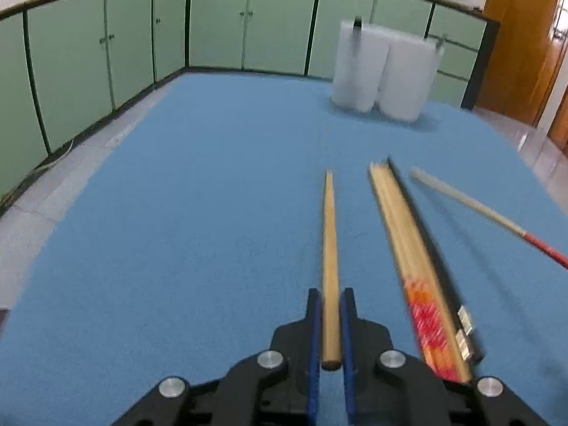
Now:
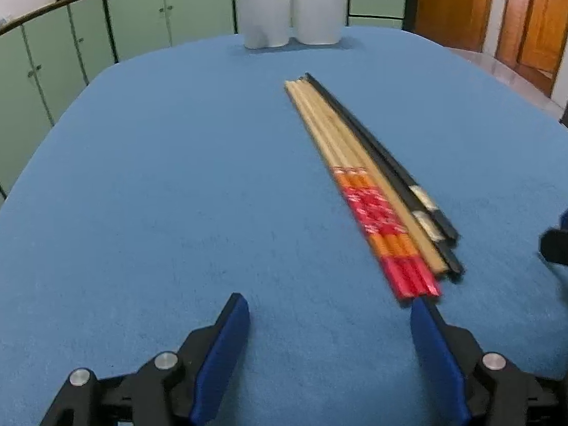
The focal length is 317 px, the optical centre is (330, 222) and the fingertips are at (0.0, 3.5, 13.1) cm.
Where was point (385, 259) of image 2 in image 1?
[430, 368]
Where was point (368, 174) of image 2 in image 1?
[430, 290]
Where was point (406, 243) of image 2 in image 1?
[446, 357]
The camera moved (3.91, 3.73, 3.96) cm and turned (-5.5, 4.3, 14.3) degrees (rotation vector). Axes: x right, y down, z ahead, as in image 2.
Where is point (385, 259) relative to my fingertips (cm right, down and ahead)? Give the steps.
Match in image 1: (430, 368)
Lens distortion: too large to triangulate
Depth ≈ 13.8 cm
Right of the camera = (x - centre x) × depth / focal length = (385 - 330) × 13.8 / 317 = 2.4 cm
Down from the camera = (y - centre y) × depth / focal length = (259 - 222) × 13.8 / 317 = 1.6 cm
Offset = (right, down, depth) - fingertips = (2.4, 1.6, 13.8) - (0.0, 3.5, 13.1) = (2.4, -1.9, 0.7) cm
Between the fingers? maybe
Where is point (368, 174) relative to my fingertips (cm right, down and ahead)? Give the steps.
Match in image 1: (430, 290)
Lens distortion: small
Corrected for the turn = (430, 290) rotated by (5.5, -4.3, -14.3) degrees = (413, 235)
Parallax in y = 235 - 174 = 61 px
Pixels from centre = 235 - 222 = 13 px
Depth = (focal length × move down - pixels from centre × move ahead) / parallax = (317 × 3.73 - 13 × 3.96) / 61 = (1182.41 - 51.48) / 61 = 1130.93 / 61 = 18.5 cm
Right of the camera = (x - centre x) × depth / focal length = (368 - 330) × 18.5 / 317 = 2.2 cm
Down from the camera = (y - centre y) × depth / focal length = (174 - 222) × 18.5 / 317 = -2.8 cm
Offset = (right, down, depth) - fingertips = (2.2, -2.8, 18.5) - (0.0, 3.5, 13.1) = (2.2, -6.3, 5.4) cm
Between the fingers? no
